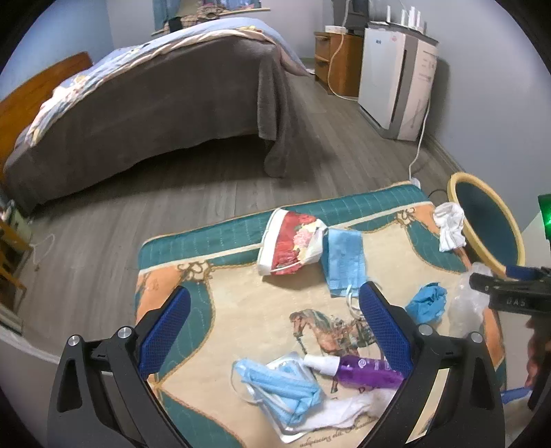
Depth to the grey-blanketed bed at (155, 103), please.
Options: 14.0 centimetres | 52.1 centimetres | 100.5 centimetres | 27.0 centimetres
52.1 centimetres
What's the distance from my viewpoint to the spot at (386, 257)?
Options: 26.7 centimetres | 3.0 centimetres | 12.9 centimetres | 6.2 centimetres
26.7 centimetres
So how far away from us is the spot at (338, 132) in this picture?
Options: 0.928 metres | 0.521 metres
0.928 metres
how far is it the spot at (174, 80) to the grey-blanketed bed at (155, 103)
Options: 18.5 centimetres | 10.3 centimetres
10.3 centimetres
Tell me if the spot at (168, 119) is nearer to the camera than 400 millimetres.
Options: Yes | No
No
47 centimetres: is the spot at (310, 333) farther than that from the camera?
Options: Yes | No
No
